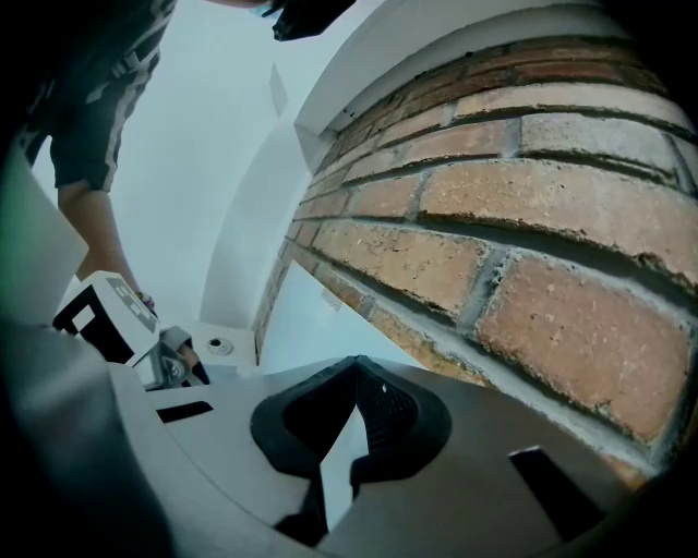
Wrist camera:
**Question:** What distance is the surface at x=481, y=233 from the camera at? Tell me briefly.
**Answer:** Its depth is about 76 mm.

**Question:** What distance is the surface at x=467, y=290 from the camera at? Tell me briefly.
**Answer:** Its depth is about 74 mm.

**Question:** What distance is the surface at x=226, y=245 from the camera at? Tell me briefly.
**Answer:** Its depth is about 439 mm.

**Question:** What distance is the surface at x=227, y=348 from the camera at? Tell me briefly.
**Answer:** Its depth is about 331 mm.

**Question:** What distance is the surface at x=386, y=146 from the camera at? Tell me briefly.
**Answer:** Its depth is about 185 mm.

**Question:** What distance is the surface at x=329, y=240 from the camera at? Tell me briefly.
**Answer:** Its depth is about 216 mm.

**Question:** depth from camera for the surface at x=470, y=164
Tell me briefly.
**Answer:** Depth: 88 mm.

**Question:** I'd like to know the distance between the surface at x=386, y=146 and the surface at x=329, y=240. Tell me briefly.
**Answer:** Close to 151 mm.

